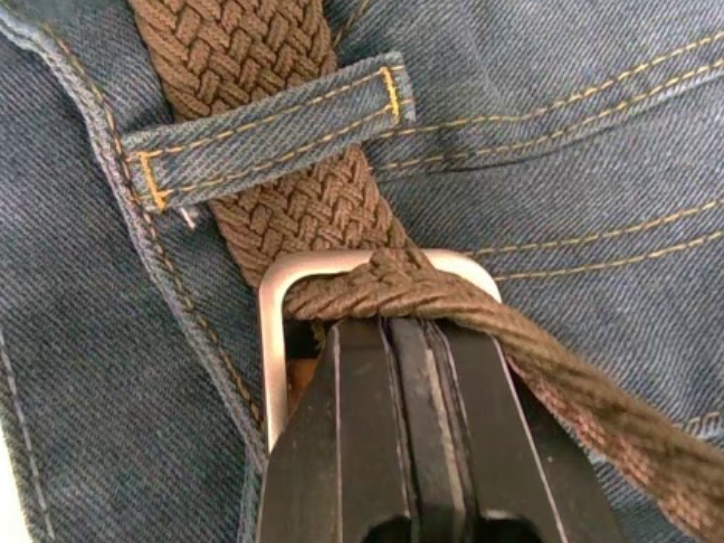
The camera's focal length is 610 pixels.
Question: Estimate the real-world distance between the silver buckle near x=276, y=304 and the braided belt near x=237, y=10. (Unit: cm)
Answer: Approximately 5.1 centimeters.

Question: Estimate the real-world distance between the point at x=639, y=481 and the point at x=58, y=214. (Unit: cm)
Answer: Approximately 9.6 centimeters.

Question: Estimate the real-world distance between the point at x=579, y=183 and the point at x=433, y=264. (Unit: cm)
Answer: Approximately 4.2 centimeters.

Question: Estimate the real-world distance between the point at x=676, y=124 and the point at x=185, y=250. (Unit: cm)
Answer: Approximately 10.3 centimeters.

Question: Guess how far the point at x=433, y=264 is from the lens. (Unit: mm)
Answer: Depth: 98 millimeters.

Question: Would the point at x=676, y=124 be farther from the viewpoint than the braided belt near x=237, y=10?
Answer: Yes

